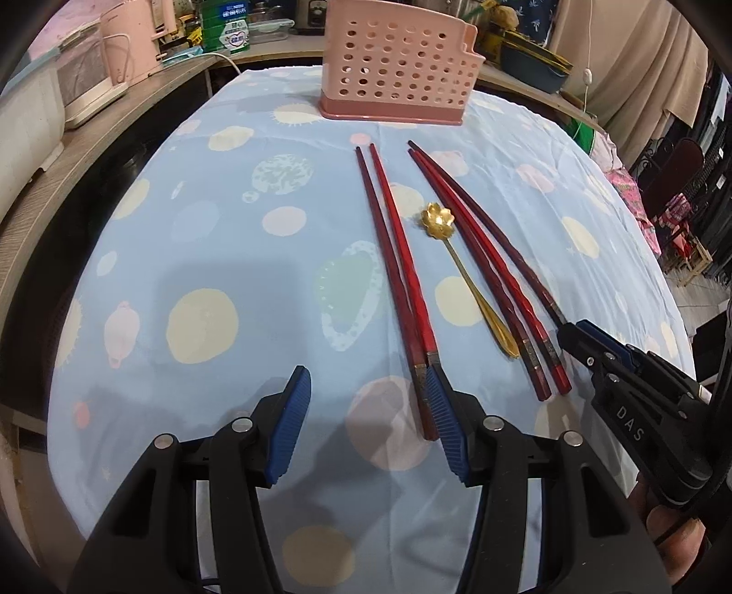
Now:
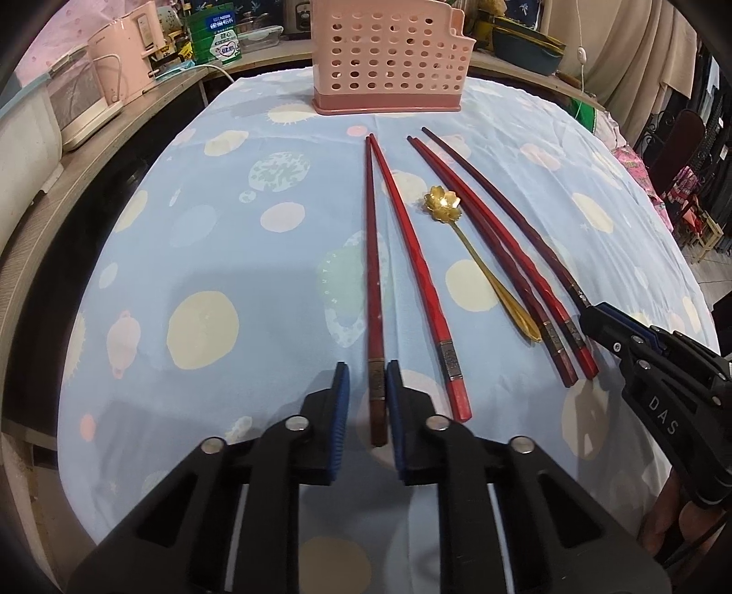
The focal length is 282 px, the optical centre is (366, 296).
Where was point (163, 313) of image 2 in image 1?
[162, 307]
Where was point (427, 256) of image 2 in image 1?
[419, 270]
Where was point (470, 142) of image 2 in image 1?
[469, 160]
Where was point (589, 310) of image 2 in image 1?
[567, 326]
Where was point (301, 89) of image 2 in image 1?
[307, 90]
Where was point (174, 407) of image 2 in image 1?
[171, 399]
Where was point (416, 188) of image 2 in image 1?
[413, 202]
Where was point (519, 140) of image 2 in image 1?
[516, 160]
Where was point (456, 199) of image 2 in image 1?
[451, 217]
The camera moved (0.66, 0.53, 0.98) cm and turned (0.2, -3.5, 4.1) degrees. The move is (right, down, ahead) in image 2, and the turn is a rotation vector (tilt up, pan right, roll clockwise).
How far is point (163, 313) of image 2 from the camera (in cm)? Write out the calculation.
Match in image 1: (162, 307)
Lens distortion: too large to triangulate
Depth by eye ≈ 13.7 cm
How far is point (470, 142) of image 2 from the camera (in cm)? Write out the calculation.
Match in image 1: (469, 160)
Lens distortion: too large to triangulate
Depth by eye ≈ 23.4 cm
